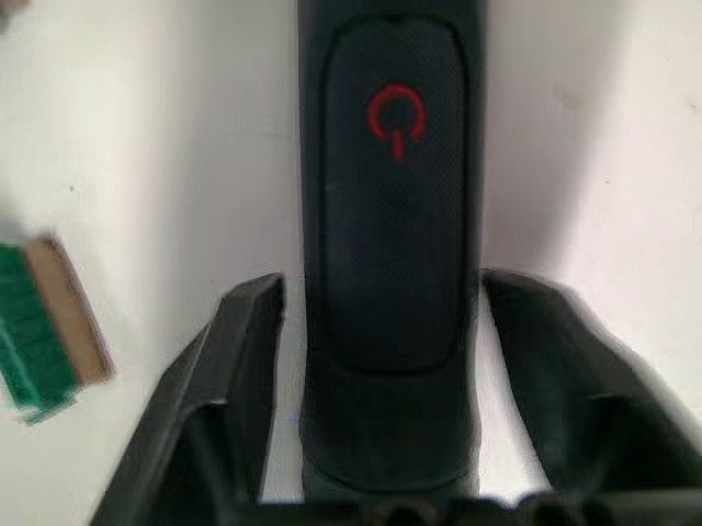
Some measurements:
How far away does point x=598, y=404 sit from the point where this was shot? 6.1 cm.
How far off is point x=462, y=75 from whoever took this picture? 7.6 cm.
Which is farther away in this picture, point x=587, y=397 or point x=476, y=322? Point x=476, y=322.
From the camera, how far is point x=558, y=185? 10.0 cm.
